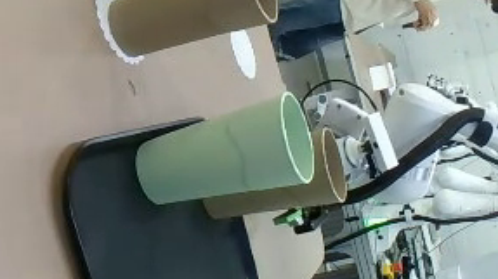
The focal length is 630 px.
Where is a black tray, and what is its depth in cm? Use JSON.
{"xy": [165, 271], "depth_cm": 61.9}
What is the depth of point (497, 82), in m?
5.114
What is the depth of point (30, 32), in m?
0.484
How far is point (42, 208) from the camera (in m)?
0.463
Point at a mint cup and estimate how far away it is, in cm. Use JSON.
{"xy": [247, 149], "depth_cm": 55.3}
